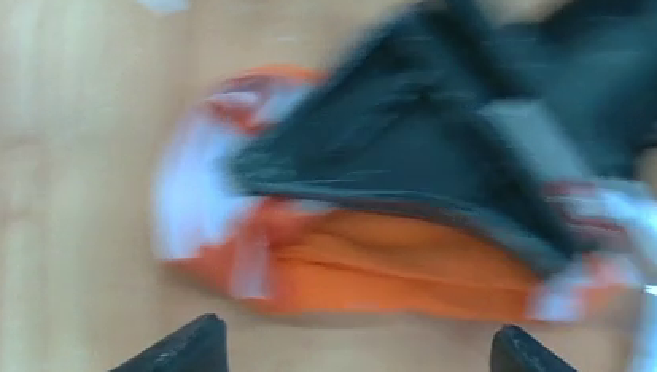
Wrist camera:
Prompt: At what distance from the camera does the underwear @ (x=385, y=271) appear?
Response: approx. 27.0 centimeters

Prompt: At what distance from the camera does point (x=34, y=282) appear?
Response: approx. 23.9 centimeters

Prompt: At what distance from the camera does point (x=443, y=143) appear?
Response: approx. 22.3 centimeters

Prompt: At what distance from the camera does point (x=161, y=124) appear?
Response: approx. 26.7 centimeters

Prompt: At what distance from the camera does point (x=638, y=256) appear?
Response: approx. 19.4 centimeters

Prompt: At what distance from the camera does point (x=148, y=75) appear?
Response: approx. 26.8 centimeters

